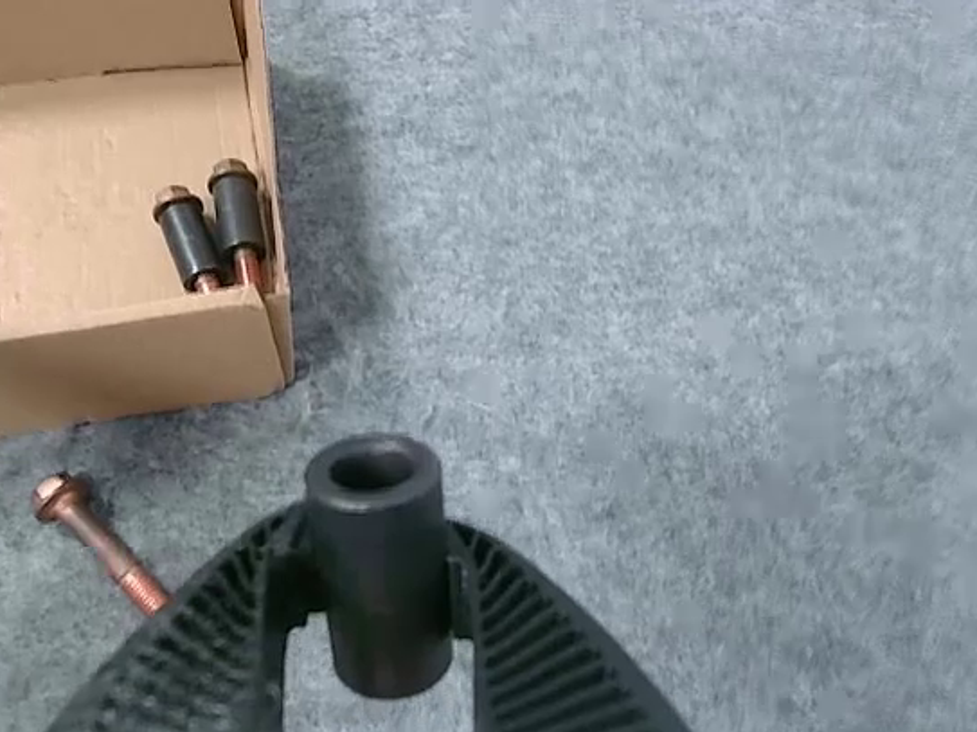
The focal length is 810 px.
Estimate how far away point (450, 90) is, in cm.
37.1
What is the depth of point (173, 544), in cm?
28.4
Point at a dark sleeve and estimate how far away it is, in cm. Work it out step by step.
Pixel: (376, 612)
Edges: (367, 434), (397, 698)
Apparent span = sqrt((397 - 367)**2 + (698 - 434)**2) = 266 px
Real span ~ 4.3 cm
Distance = focal length * real span / apparent span = 810 * 4.3 / 266 = 13.1 cm
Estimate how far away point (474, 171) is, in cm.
35.2
